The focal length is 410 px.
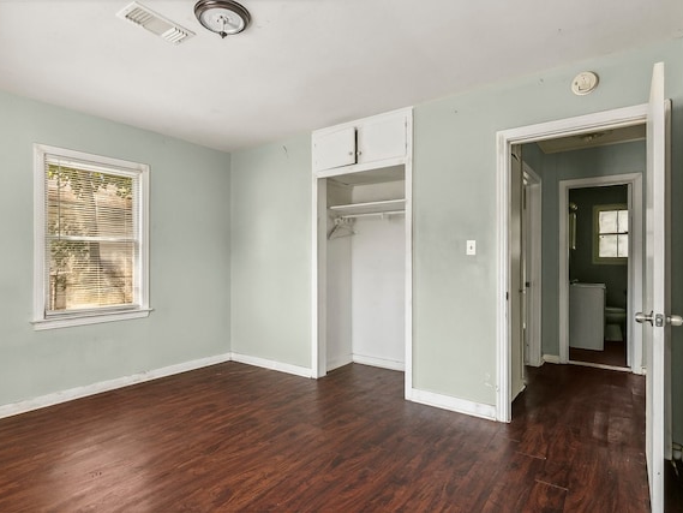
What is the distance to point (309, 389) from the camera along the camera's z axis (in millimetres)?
3859

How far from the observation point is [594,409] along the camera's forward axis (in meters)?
3.36

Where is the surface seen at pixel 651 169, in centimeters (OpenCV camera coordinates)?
(160, -45, 214)

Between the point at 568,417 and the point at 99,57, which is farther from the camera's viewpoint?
the point at 568,417

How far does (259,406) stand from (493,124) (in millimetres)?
2930

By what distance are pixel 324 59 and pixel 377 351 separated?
3.20 metres

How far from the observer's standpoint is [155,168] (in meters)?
4.20

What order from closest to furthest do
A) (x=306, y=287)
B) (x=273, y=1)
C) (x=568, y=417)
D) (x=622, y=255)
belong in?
1. (x=273, y=1)
2. (x=568, y=417)
3. (x=306, y=287)
4. (x=622, y=255)

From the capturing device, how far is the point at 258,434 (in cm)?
287

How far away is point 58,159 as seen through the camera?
11.5 ft

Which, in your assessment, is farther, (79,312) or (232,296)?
(232,296)

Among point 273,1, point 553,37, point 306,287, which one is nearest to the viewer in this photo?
point 273,1

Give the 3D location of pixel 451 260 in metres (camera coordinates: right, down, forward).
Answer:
(0.89, 0.03, 3.33)

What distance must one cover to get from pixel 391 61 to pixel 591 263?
584cm

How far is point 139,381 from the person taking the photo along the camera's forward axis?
159 inches

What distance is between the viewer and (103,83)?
301 centimetres

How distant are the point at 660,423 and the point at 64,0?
349cm

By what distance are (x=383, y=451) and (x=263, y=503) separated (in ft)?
2.87

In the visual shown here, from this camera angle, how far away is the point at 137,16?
2.18 meters

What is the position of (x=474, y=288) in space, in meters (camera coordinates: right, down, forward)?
(1.04, 0.25, 3.22)

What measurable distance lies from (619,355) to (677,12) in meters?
4.26

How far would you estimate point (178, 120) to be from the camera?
12.6 feet

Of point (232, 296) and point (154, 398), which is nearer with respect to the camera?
point (154, 398)
